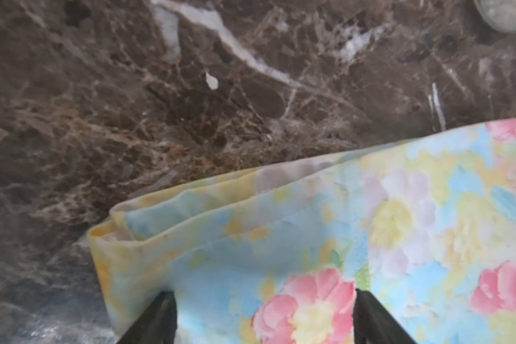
### To line the hand up with the floral skirt, how far left or right, and how far up or down (cm)?
right by 8.5 cm and up by 0.2 cm

### remaining fingertip advance to the floral skirt (cm)?
4.1 cm

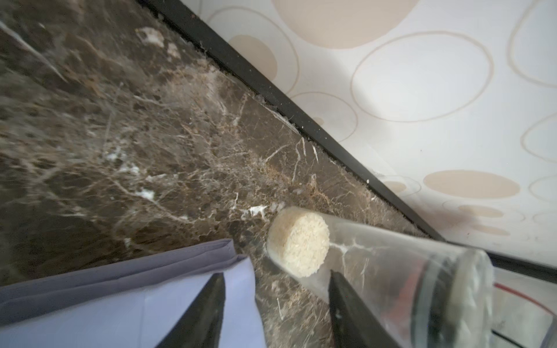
### remaining fingertip advance to the lavender cloth located at 117,280 (cm)?
2.6 cm

